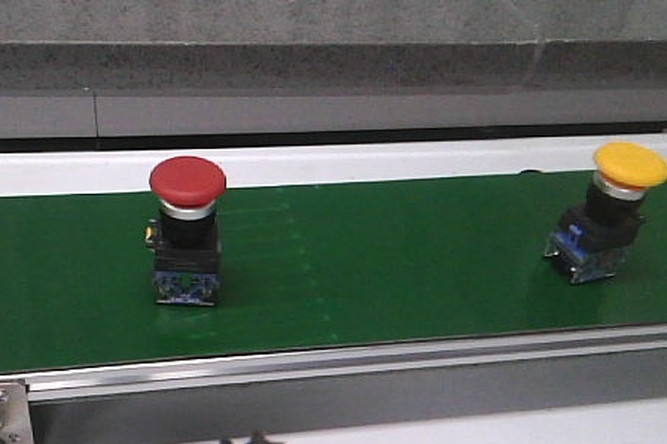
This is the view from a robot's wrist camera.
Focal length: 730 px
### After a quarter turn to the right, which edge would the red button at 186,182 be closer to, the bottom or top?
top

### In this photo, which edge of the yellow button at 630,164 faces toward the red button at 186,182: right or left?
left

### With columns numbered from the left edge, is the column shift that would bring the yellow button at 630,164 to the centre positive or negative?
negative

